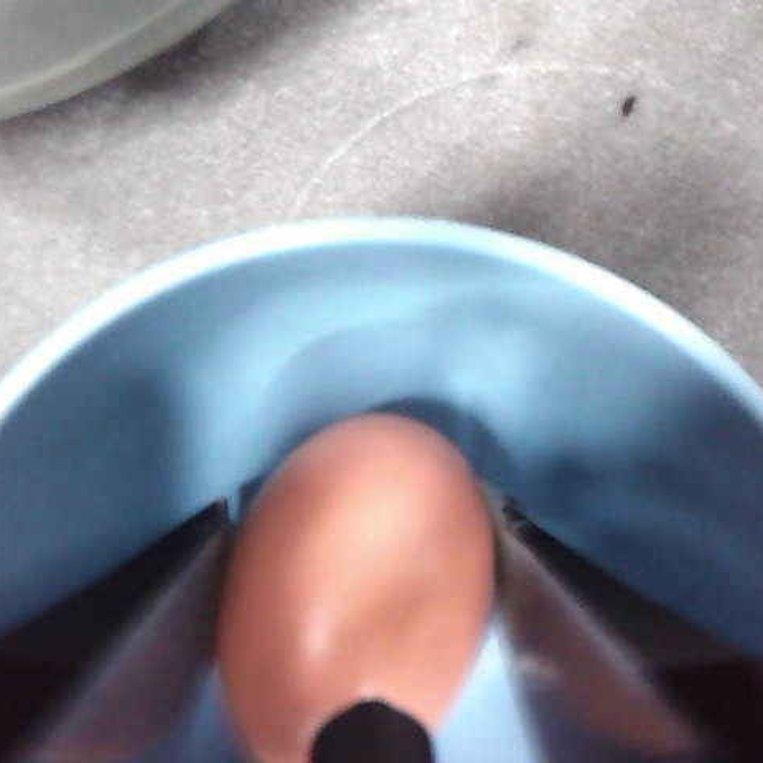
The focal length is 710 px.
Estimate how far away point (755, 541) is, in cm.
9.5
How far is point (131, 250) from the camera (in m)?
0.15
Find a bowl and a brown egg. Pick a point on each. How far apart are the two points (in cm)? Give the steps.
Bowl: at (590, 404), depth ≈ 11.2 cm
Brown egg: at (360, 580), depth ≈ 10.1 cm
Offset in the image plane ≈ 4.3 cm
Depth offset = 11.2 − 10.1 = 1.1 cm
Straight-line distance = √(offset in the image plane² + depth offset²) = √(4.3² + 1.1²) = 4.4 cm
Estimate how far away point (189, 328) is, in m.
0.10
